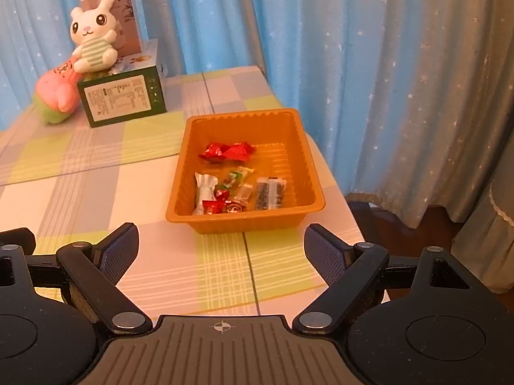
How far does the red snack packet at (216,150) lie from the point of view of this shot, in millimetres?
582 mm

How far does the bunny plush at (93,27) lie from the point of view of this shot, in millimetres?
675 mm

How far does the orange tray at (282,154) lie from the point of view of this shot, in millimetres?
603 mm

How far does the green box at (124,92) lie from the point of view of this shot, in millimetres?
733 mm

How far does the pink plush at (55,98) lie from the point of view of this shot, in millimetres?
756 mm

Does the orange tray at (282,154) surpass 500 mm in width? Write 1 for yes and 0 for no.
0

